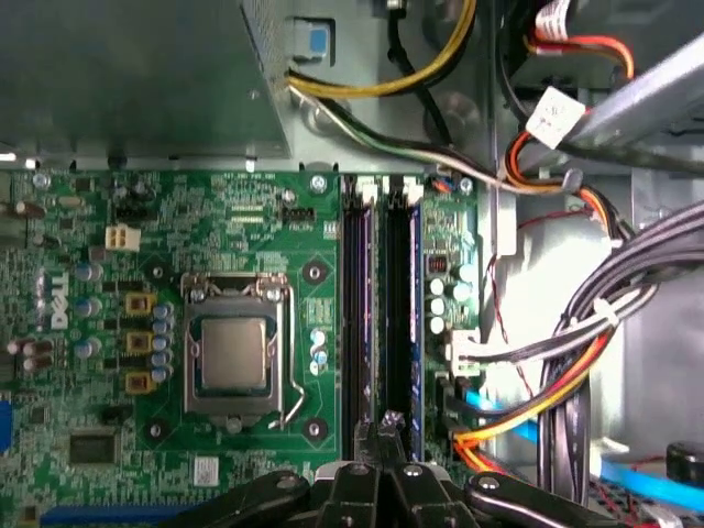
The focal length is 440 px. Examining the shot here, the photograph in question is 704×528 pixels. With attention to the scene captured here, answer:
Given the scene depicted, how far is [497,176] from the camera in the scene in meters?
0.204

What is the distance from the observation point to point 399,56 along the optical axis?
0.738 feet

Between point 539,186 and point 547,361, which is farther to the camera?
point 539,186

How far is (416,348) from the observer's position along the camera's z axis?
18.9 centimetres

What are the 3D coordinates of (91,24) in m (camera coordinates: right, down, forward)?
(-0.064, -0.060, 0.106)

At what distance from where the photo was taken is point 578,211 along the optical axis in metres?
0.227

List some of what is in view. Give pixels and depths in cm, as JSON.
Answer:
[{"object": "green motherboard", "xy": [220, 210], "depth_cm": 21.1}, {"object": "processor socket", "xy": [233, 352], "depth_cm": 20.3}]

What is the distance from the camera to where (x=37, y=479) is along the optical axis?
0.663ft

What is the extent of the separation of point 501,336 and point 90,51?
0.206 meters

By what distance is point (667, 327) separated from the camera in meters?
0.237

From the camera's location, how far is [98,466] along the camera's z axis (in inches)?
8.00

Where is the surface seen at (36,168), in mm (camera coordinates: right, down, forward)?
(-155, -50, 213)

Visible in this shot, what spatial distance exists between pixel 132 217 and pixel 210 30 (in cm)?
12.1

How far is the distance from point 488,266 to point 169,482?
0.188 m

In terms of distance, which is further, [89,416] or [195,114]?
[89,416]

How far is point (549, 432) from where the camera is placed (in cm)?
16.9

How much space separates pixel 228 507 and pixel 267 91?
122mm

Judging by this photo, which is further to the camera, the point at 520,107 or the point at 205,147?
the point at 205,147
